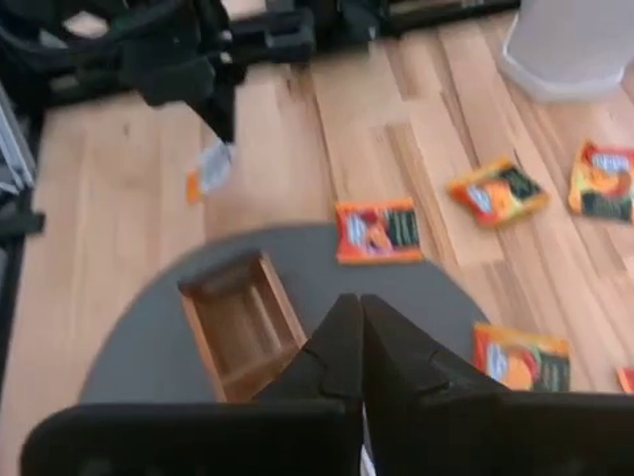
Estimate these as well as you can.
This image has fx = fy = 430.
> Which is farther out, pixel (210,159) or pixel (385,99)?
Pixel (385,99) is further away.
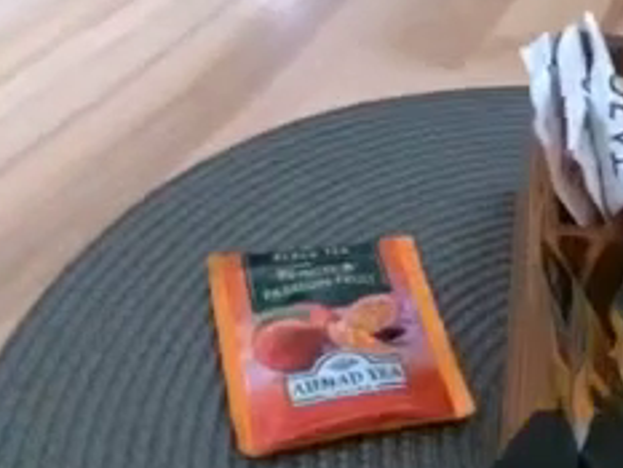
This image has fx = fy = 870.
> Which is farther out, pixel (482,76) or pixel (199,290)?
Pixel (482,76) is further away.
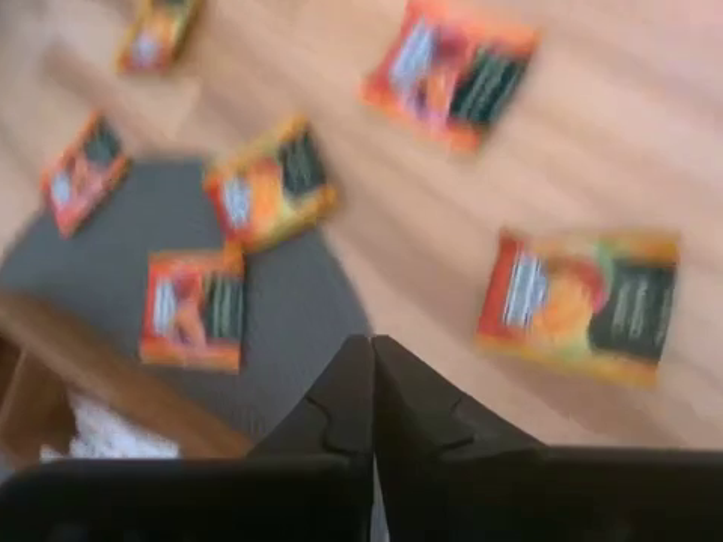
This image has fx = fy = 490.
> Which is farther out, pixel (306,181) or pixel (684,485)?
Pixel (306,181) is further away.
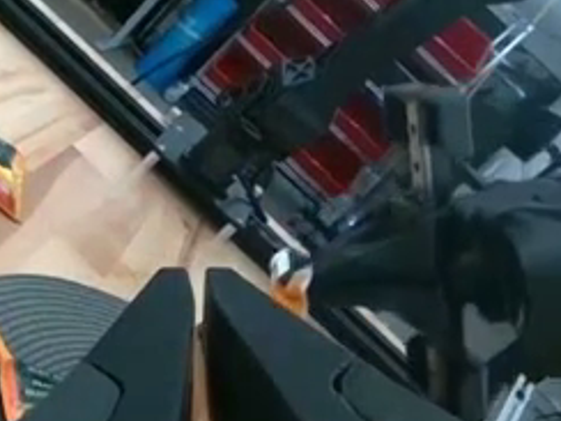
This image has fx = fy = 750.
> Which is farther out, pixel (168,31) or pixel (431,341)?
Pixel (168,31) is further away.
